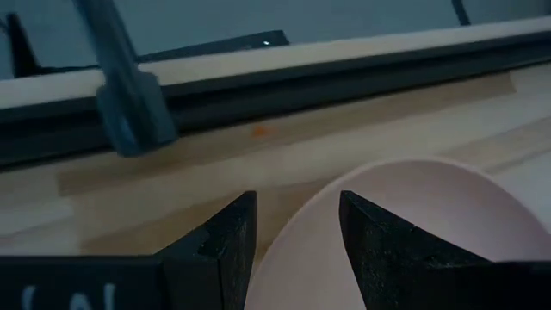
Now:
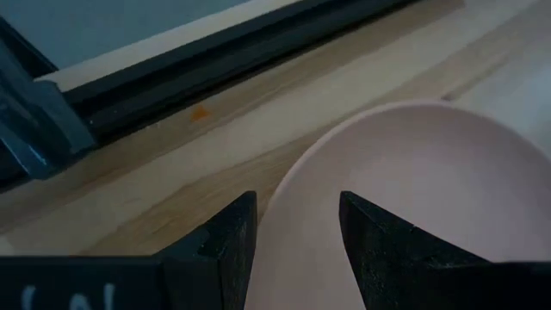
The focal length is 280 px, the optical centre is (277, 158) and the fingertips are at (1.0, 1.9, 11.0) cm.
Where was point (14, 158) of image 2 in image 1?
[106, 132]
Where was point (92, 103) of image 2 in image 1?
[179, 101]
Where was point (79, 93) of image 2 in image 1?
[172, 90]
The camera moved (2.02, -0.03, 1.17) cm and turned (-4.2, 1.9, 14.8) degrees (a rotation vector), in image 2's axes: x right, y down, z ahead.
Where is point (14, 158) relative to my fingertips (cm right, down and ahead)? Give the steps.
Match in image 1: (106, 132)
Lens distortion: small
Without the rotation = (106, 132) rotated by (4.2, -1.9, -14.8) degrees = (89, 158)
Disparity in x = 89 - 14 = 75 px
Pixels from centre = 89 - 277 = -188 px
Depth = (focal length * move right - pixels from centre * move ahead) / disparity = (280 * 2.02 - (-188) * 1.17) / 75 = (565.6 - (-219.96)) / 75 = 785.56 / 75 = 10.5 cm
Right of the camera = (x - centre x) * depth / focal length = (14 - 277) * 10.5 / 280 = -9.9 cm
Down from the camera = (y - centre y) * depth / focal length = (158 - 158) * 10.5 / 280 = 0.0 cm
From the fingertips = (right, down, depth) - fingertips = (-9.9, 0.0, 10.5) - (1.0, 1.9, 11.0) = (-10.9, -1.9, -0.5) cm
If I closed now, would that point be between the fingertips? no
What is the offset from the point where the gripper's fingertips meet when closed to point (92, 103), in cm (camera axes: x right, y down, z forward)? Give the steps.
Match in image 1: (179, 101)
Lens distortion: small
Without the rotation = (179, 101) rotated by (4.2, -1.9, -14.8) degrees = (153, 108)
Disparity in x = 153 - 92 = 61 px
Pixels from centre = 153 - 277 = -124 px
Depth = (focal length * move right - pixels from centre * move ahead) / disparity = (280 * 2.02 - (-124) * 1.17) / 61 = (565.6 - (-145.08)) / 61 = 710.68 / 61 = 11.7 cm
Right of the camera = (x - centre x) * depth / focal length = (92 - 277) * 11.7 / 280 = -7.7 cm
Down from the camera = (y - centre y) * depth / focal length = (103 - 158) * 11.7 / 280 = -2.3 cm
From the fingertips = (right, down, depth) - fingertips = (-7.7, -2.3, 11.7) - (1.0, 1.9, 11.0) = (-8.7, -4.2, 0.7) cm
If I closed now, would that point be between the fingertips? no
